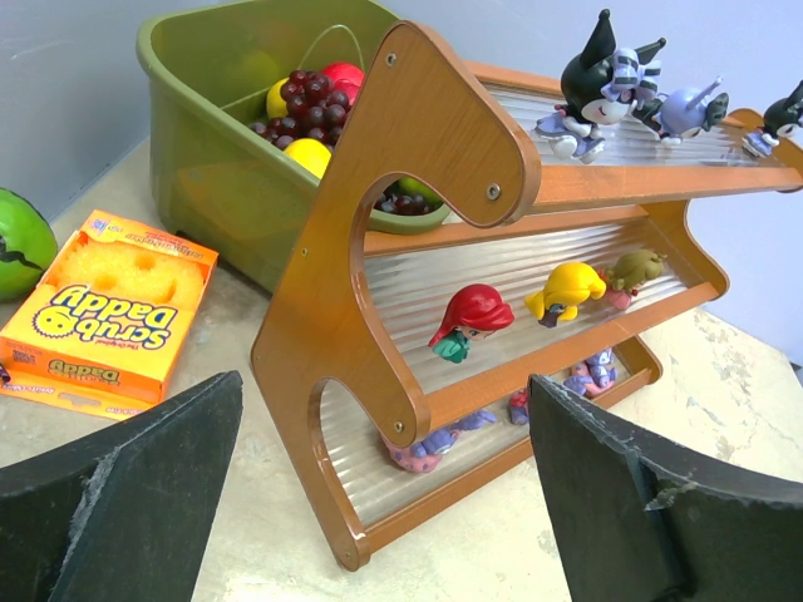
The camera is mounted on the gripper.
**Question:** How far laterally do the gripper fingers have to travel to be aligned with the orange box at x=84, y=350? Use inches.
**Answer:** left by 8.3

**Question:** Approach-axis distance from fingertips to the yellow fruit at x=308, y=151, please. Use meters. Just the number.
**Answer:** 0.313

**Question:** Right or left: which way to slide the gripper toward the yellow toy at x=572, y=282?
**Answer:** right

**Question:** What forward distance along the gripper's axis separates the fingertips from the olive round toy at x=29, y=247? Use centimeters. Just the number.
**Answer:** 17.0

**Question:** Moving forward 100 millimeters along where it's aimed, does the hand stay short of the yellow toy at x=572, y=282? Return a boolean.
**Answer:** True

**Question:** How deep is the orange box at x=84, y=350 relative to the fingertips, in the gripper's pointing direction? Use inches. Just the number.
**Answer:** 4.5

